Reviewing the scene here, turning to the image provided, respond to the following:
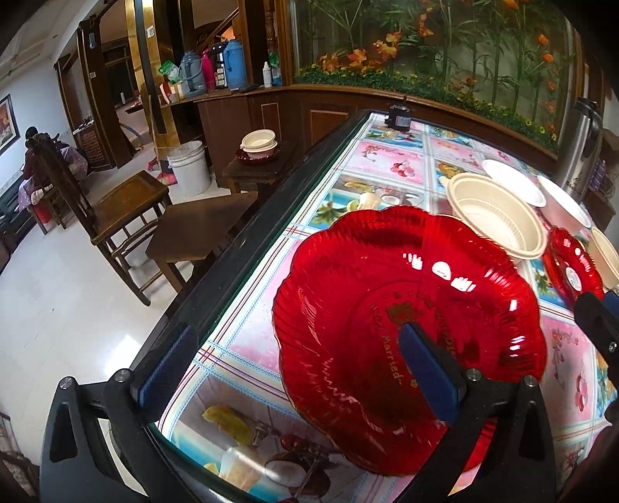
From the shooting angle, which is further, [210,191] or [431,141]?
[210,191]

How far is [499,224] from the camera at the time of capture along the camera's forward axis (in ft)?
0.776

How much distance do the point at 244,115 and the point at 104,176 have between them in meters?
2.790

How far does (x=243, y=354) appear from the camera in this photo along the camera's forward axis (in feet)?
0.518

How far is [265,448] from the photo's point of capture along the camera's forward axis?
0.109 metres

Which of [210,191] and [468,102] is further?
[210,191]

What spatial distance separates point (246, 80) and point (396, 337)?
1.612 meters

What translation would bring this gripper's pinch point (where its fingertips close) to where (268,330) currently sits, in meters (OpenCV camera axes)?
(-0.021, 0.023, 0.042)

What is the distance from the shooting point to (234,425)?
119mm

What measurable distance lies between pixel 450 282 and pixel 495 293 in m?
0.050

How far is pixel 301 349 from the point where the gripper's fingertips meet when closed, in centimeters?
2.6

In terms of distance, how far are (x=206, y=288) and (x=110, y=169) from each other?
12.779 feet

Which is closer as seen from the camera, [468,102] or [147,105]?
[468,102]

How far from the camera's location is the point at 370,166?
33.8 cm

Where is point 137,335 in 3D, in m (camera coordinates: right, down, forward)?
(-0.766, 0.394, 0.911)

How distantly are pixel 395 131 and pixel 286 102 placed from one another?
102.8 centimetres

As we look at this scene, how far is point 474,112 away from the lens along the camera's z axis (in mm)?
842

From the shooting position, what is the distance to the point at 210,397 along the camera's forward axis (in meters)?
0.132

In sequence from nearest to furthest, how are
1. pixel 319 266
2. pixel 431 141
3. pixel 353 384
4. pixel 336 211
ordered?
1. pixel 353 384
2. pixel 319 266
3. pixel 336 211
4. pixel 431 141

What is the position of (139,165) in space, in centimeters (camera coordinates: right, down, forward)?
(-205.7, -114.8, 245.8)

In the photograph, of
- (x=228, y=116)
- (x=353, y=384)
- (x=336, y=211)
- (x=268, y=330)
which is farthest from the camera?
(x=228, y=116)

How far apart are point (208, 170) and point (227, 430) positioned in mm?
1986

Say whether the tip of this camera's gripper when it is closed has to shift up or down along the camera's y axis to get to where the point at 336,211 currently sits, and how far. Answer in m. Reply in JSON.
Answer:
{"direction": "up", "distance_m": 0.082}

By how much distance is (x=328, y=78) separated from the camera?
1.077 metres

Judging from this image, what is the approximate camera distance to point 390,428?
109mm

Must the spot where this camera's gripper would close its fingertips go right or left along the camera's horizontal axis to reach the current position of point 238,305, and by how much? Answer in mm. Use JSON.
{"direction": "left", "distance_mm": 47}

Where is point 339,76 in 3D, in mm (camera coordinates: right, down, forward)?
(234, -982, 1046)
